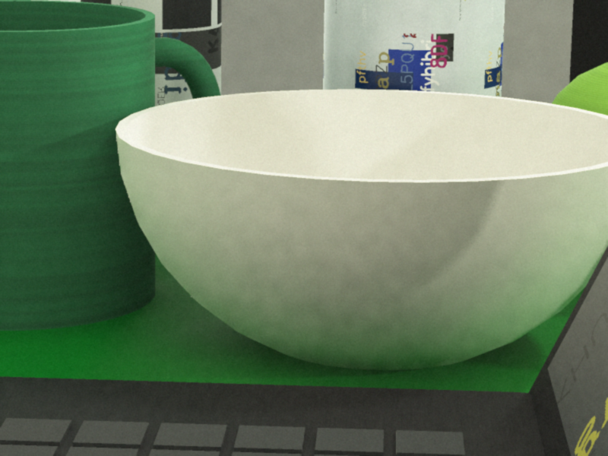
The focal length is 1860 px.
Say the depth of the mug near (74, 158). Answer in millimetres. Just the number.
570
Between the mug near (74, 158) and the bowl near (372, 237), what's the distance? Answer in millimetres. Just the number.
122
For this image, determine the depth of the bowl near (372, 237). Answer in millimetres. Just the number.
489
